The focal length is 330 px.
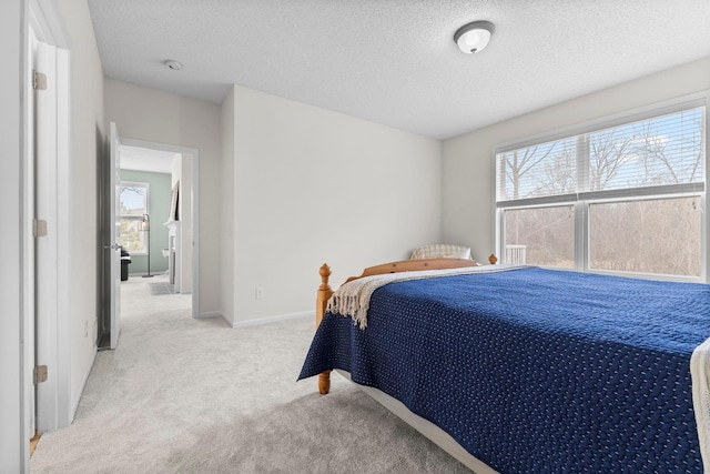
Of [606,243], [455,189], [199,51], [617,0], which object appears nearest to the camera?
[617,0]

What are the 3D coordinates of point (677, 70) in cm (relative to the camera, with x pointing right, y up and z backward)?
(281, 145, -284)

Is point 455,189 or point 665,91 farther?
point 455,189

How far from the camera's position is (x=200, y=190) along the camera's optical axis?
3.76 m

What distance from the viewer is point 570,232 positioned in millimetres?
3637

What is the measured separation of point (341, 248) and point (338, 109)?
5.49 ft

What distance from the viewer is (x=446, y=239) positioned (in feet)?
16.4

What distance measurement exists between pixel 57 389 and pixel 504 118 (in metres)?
4.72

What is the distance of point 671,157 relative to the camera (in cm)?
295

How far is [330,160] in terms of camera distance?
396 centimetres

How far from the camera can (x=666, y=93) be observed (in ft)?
9.52

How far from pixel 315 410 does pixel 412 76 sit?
9.52 ft

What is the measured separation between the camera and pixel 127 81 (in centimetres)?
329

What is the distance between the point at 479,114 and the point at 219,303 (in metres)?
3.89

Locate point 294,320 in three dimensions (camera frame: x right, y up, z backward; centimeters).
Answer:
(-67, -92, -363)

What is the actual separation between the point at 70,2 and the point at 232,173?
173 cm

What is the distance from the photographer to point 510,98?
3506 millimetres

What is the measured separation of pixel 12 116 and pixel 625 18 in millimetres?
3371

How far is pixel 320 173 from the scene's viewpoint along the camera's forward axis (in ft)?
12.7

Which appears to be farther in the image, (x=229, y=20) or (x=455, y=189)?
(x=455, y=189)

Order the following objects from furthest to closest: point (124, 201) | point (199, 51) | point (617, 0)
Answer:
point (124, 201) > point (199, 51) > point (617, 0)

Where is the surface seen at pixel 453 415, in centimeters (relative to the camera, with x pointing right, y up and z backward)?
(36, -65, -119)

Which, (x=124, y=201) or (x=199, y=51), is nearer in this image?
(x=199, y=51)
